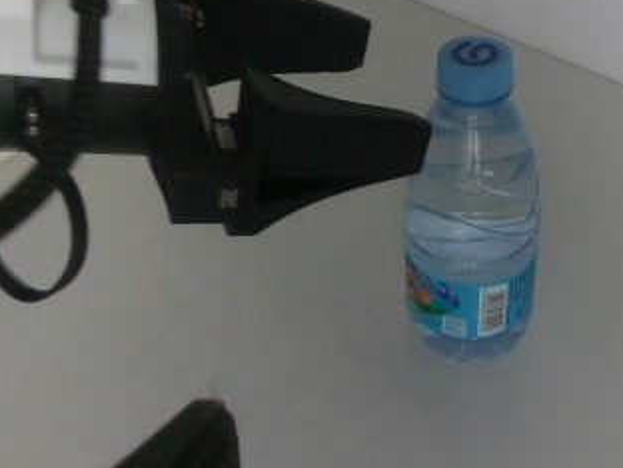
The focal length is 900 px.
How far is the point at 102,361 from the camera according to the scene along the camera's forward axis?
1.593 feet

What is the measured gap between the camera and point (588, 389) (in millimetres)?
443

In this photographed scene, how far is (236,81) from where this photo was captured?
374 mm

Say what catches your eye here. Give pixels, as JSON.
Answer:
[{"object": "clear water bottle", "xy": [470, 209]}]

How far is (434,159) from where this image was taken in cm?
37.6

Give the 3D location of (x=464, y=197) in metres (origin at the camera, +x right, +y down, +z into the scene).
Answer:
(0.064, -0.016, 0.376)

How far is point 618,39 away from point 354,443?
34.3cm

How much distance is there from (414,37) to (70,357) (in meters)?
0.375

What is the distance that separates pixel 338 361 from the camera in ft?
1.547

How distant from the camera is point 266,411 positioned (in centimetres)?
45.2

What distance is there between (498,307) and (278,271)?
15.2 centimetres

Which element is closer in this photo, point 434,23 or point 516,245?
point 516,245

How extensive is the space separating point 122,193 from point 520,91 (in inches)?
11.26

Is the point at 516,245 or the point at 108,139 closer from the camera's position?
the point at 108,139

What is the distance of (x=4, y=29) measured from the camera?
0.263m

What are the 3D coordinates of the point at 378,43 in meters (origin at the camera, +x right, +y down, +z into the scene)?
(0.052, -0.150, 0.705)

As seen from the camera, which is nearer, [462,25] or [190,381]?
[190,381]

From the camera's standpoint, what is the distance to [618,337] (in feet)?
1.532
